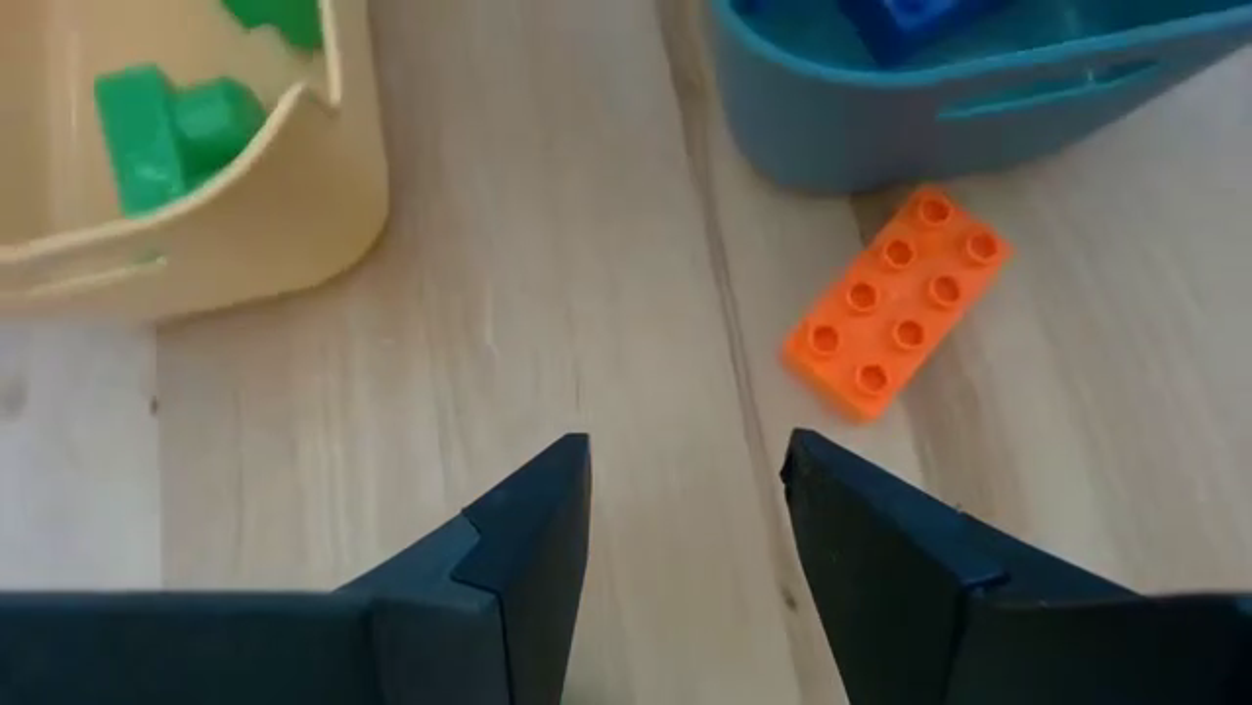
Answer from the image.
Edge to edge, how wide is the orange brick seen at column 898, row 304? No need to be exact. Write numbers in words.
three centimetres
What distance separates the orange brick seen at column 898, row 304 from the camera? No need to be exact. Write numbers in words.
eighteen centimetres
How long is the orange brick seen at column 898, row 304, measured along its longest visible side? No need to be exact. Write numbers in words.
seven centimetres
